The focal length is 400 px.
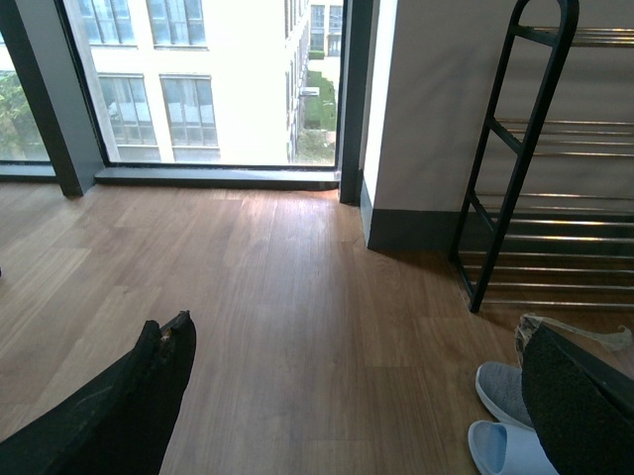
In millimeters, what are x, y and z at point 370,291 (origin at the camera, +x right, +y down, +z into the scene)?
(117, 104, 855)

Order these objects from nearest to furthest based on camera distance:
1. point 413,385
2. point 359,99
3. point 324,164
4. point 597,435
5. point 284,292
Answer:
point 597,435
point 413,385
point 284,292
point 359,99
point 324,164

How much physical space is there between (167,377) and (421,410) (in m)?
0.625

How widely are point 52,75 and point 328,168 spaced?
879 millimetres

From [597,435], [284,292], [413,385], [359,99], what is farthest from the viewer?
[359,99]

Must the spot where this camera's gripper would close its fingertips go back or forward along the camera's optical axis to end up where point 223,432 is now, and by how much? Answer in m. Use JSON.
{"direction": "forward", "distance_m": 0.486}

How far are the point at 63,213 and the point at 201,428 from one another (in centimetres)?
88.3

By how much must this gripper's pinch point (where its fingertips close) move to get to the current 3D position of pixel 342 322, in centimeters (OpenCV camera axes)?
(4.1, 13.4, 67.8)

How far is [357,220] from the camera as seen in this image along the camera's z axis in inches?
44.18

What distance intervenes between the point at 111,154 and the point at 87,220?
38.6 cm

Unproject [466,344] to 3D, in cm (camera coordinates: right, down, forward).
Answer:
(27.8, 18.9, 73.4)

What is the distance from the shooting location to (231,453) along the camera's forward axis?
56.3 centimetres

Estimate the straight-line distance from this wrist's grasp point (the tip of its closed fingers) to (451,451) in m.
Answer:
0.579

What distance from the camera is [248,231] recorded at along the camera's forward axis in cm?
106.8

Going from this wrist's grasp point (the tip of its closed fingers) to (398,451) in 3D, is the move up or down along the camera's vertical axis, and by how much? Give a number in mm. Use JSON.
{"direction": "down", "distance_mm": 282}

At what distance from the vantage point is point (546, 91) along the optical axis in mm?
526

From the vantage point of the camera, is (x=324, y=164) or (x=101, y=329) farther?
(x=324, y=164)

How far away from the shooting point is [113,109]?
1.355 meters

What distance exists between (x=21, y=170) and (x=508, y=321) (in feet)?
5.211

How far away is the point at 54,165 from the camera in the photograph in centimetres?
124.5

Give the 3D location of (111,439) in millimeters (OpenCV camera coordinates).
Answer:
(-34, 33, 66)

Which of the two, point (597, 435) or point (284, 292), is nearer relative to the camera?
point (597, 435)

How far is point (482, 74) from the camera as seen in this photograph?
28.94 inches

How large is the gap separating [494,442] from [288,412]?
302 millimetres

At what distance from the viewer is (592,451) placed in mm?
75

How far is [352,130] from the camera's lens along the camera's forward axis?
3.630 feet
